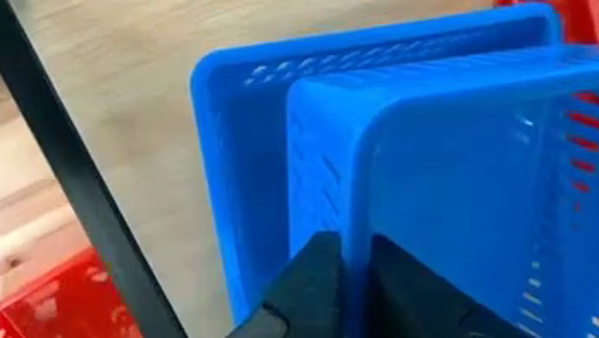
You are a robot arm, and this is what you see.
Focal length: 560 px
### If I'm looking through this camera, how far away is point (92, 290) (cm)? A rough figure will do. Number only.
35

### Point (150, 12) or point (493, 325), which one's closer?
point (493, 325)

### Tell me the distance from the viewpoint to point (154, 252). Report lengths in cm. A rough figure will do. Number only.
21

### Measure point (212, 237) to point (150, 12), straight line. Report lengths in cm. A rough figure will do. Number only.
8

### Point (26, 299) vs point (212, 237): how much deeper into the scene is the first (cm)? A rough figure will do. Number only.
13

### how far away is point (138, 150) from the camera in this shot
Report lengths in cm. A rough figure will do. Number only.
20

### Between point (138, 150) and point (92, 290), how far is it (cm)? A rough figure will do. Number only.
18

